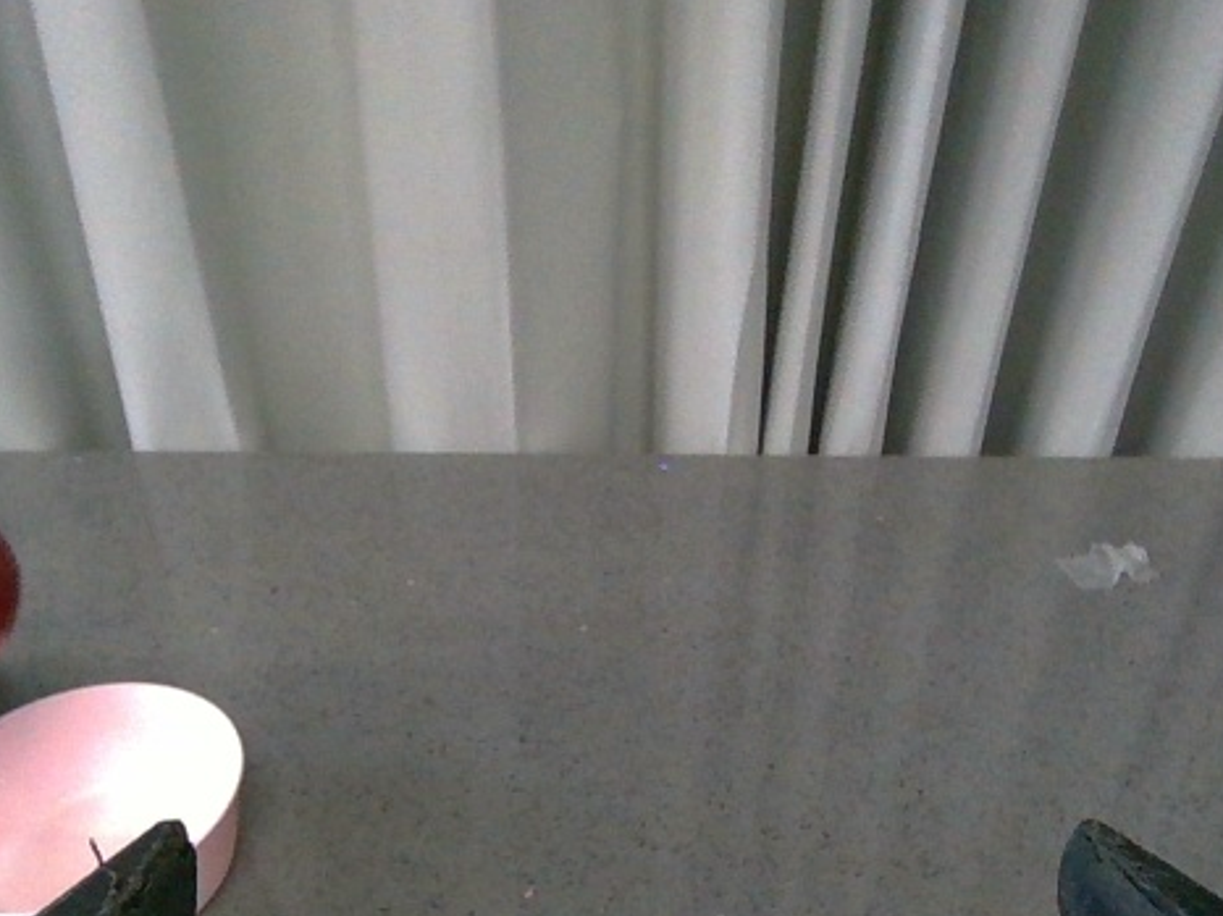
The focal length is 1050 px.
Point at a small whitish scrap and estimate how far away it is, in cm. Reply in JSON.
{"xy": [1098, 570], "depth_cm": 59.1}
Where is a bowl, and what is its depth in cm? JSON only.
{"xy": [77, 772], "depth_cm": 42.8}
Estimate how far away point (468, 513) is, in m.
0.65
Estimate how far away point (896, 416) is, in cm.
70.1
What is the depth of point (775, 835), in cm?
41.8
